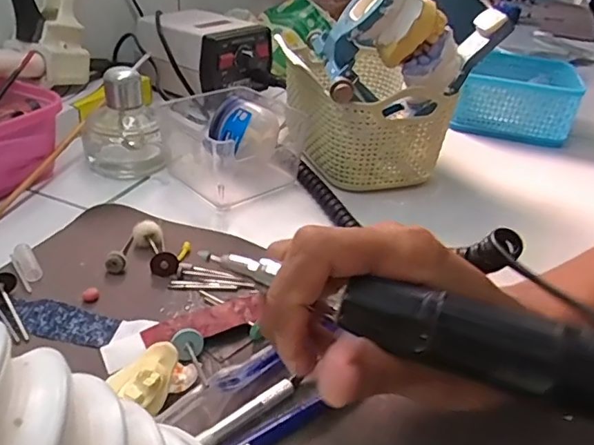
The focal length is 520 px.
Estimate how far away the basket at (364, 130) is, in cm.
49.3
